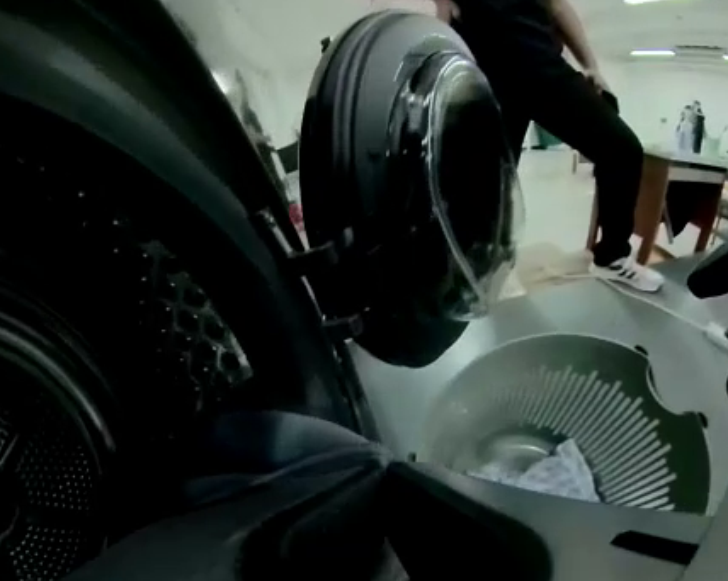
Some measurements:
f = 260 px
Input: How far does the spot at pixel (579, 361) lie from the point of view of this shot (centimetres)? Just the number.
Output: 29.8
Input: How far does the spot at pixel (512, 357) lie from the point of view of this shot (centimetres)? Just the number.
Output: 32.3
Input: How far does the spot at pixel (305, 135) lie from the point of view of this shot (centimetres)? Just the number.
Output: 17.7
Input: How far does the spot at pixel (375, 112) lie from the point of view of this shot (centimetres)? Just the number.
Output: 17.6
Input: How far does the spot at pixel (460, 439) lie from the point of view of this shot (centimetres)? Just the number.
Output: 37.7
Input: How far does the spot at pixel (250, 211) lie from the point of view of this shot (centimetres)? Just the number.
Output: 15.4
